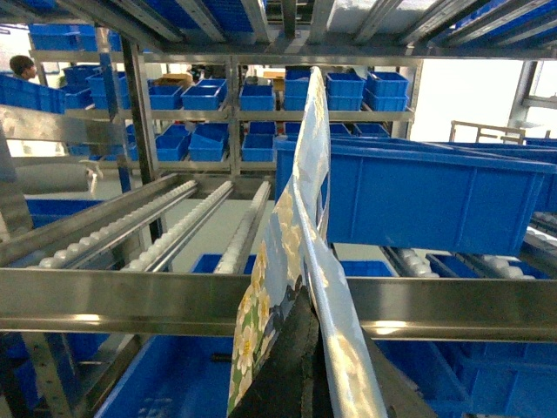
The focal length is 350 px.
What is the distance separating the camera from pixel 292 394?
0.200 ft

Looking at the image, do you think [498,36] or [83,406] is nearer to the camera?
[83,406]

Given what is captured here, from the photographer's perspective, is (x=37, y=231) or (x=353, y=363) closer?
(x=353, y=363)

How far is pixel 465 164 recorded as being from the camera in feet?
1.830

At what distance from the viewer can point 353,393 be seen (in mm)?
60

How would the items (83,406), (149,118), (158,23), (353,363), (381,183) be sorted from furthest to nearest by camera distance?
1. (149,118)
2. (158,23)
3. (83,406)
4. (381,183)
5. (353,363)

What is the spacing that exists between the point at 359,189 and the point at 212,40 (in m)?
0.921

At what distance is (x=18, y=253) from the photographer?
2.023 feet

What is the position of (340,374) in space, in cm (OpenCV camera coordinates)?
(1.0, 2.9, 6.3)

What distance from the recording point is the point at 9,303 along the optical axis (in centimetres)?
52.7

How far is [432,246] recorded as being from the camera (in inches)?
24.67

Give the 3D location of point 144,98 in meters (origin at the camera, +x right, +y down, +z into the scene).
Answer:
(-0.472, -0.391, 1.147)

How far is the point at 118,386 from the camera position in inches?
31.84

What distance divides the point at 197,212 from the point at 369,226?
516mm

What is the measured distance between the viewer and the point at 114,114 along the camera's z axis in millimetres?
1178

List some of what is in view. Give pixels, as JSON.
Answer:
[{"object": "bag", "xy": [300, 219]}]

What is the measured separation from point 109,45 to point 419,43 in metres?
1.016

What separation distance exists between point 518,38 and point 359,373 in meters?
1.390
